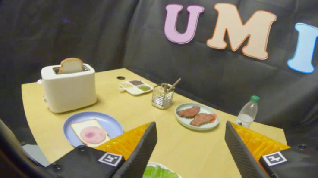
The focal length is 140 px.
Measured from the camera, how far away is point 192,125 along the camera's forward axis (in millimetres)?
554

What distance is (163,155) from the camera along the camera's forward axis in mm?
413

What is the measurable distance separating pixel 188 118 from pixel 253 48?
0.54 metres

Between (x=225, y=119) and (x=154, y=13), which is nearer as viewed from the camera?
(x=225, y=119)

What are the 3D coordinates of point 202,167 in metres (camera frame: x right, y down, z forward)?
(0.111, 0.290, 0.366)

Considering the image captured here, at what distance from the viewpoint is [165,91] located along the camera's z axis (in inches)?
23.98

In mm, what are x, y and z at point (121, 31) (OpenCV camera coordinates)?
(-348, -546, 1100)

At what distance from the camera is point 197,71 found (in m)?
0.85

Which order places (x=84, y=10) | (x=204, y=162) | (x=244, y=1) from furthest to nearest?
(x=84, y=10), (x=244, y=1), (x=204, y=162)

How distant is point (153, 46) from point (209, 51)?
17.67 inches

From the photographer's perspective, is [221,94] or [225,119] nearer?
[225,119]

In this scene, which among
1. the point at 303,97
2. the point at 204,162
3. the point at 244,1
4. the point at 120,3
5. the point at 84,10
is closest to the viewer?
the point at 204,162

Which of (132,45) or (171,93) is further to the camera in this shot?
(132,45)

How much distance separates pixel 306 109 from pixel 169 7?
3.940 ft

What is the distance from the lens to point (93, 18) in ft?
2.78

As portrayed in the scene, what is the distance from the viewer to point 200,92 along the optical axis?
0.88m

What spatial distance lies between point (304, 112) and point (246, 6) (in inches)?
31.64

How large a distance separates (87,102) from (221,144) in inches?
21.78

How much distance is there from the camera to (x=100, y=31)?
37.70 inches

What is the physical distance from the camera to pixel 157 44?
100.4cm

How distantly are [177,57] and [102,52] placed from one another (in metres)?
0.62

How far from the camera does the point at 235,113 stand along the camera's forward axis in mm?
760

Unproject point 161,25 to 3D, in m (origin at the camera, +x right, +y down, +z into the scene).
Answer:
(-0.005, -0.525, 0.946)
